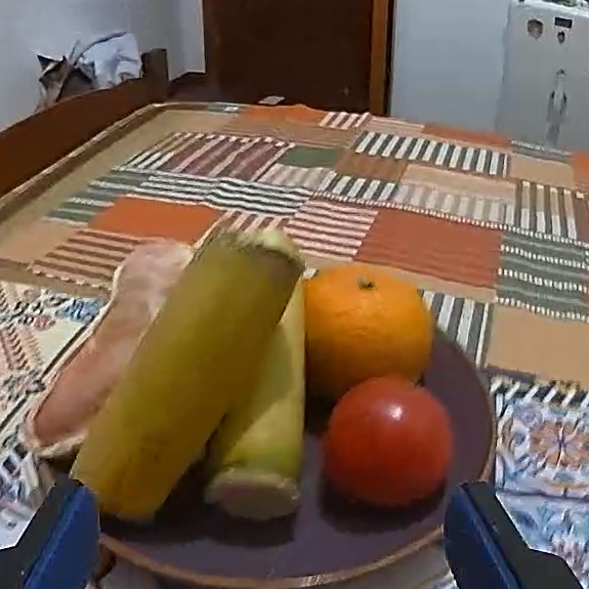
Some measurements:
Operator: Does the tomato located at (385, 447) need to be pushed right or left to be horizontally centred in the photo?
Robot: Left
Operator: Is the tomato located at (385, 447) narrow enough to fit in a gripper that opens to 2 cm?
Robot: No
Operator: For moving the tomato located at (385, 447) to the plate located at (334, 539), state the direction in the image: up or down.
Robot: Down
